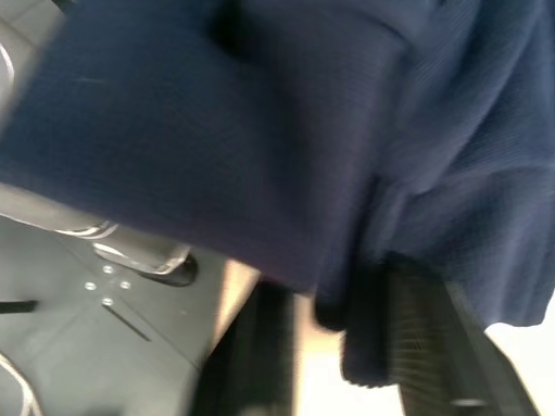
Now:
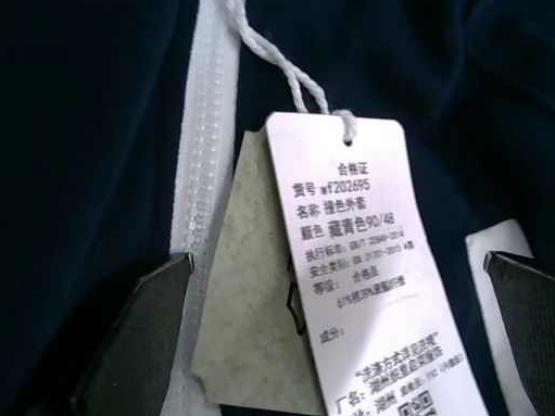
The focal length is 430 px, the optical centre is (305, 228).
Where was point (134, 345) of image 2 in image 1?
on the gripper
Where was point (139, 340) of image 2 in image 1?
on the gripper
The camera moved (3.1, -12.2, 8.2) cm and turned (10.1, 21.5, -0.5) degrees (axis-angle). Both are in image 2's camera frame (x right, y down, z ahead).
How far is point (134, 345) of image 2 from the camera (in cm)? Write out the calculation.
In image 1: it moves with the camera, so can't triangulate
Estimated depth: about 6.9 cm
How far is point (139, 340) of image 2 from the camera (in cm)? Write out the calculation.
In image 1: it moves with the camera, so can't triangulate
Estimated depth: about 7.1 cm
